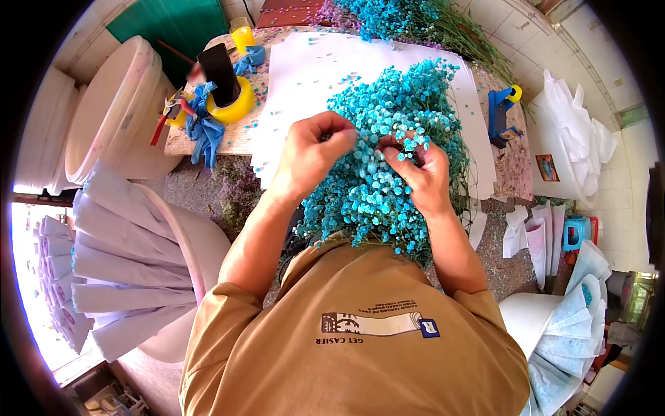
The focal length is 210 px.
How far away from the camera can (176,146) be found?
1.508ft

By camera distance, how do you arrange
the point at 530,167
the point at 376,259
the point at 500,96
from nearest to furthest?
the point at 376,259, the point at 500,96, the point at 530,167

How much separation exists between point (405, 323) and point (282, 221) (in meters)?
0.20

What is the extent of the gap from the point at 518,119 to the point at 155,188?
2095 millimetres

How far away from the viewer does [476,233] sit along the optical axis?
45.12 inches

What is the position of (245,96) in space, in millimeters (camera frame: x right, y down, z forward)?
(-231, -295, 427)

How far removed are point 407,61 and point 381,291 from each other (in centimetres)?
58.7

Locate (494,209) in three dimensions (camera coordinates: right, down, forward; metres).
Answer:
(1.088, -0.046, 1.212)

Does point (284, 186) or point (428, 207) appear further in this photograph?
point (428, 207)

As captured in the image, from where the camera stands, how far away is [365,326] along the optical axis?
21.6cm

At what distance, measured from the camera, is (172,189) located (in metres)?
1.07

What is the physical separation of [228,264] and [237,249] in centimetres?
3.9

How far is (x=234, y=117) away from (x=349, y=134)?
1.294ft

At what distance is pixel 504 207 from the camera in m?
1.22

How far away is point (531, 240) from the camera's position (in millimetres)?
1172

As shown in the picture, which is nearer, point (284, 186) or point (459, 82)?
point (284, 186)

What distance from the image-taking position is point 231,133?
469mm

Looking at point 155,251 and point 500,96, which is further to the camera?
point 155,251

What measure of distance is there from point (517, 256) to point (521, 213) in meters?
0.47

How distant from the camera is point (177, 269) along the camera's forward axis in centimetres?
71.7

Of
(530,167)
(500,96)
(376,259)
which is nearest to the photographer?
(376,259)

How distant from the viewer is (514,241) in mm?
1166

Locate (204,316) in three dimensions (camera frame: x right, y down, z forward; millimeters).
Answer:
(-204, 152, 248)
